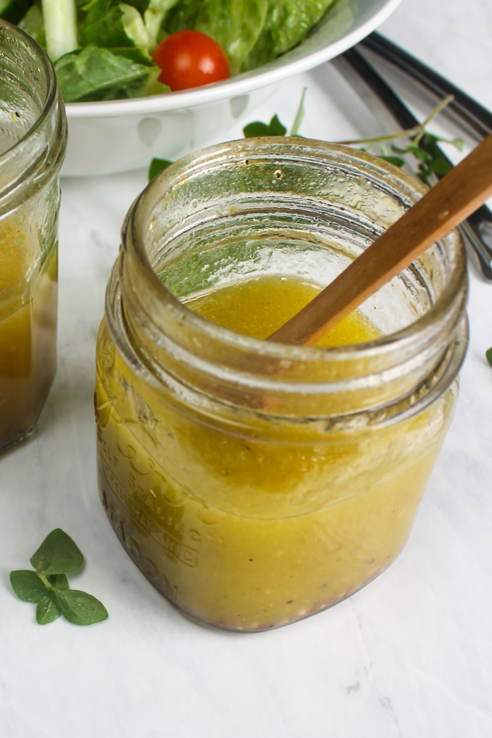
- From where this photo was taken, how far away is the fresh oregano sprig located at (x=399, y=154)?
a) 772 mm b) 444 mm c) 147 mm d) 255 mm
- b) 444 mm
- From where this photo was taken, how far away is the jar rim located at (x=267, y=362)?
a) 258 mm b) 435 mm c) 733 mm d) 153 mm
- a) 258 mm
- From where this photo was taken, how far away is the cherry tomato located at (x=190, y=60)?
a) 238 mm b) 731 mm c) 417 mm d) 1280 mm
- c) 417 mm
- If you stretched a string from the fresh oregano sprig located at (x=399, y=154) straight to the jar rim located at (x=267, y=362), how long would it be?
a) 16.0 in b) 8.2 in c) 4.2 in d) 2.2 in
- b) 8.2 in
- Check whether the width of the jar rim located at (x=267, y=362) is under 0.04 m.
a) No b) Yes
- a) No
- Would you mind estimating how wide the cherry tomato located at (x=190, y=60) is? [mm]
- 27 mm
